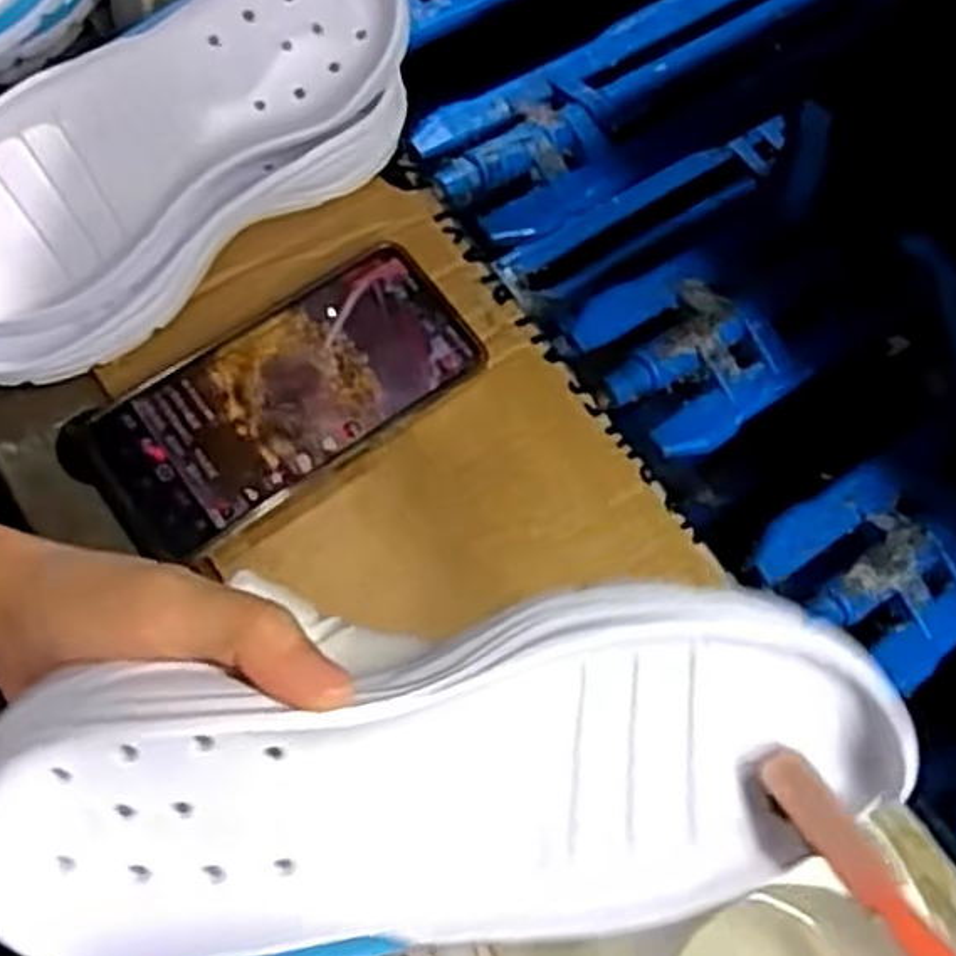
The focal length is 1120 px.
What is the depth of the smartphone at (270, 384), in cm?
47.5
